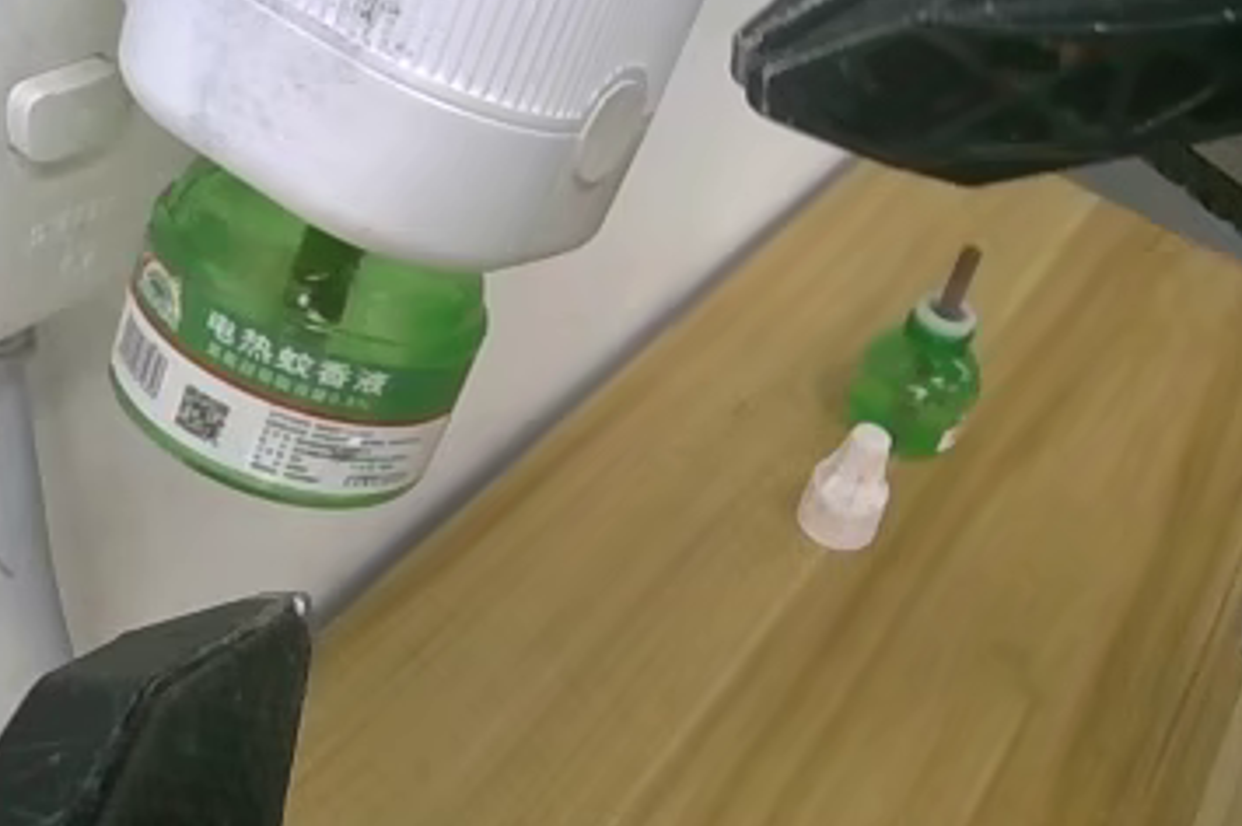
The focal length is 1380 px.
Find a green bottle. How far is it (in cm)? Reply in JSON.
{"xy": [295, 348], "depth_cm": 17.1}
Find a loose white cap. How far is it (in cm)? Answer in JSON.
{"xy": [844, 491], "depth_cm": 44.4}
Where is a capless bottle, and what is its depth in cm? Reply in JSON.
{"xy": [914, 379], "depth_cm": 48.0}
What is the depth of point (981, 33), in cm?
13.4
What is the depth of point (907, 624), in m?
0.432
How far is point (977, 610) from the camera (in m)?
0.441
